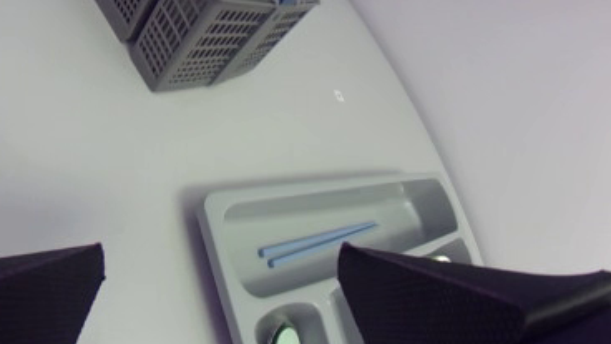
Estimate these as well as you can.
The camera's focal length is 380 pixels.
The depth of the spot at pixel (24, 235) is 18.2 centimetres.
Looking at the spot at pixel (58, 201) and the spot at pixel (419, 191), the camera sits closer to the spot at pixel (58, 201).
From where the picture was taken, the spot at pixel (543, 172) is about 57.7 centimetres away.
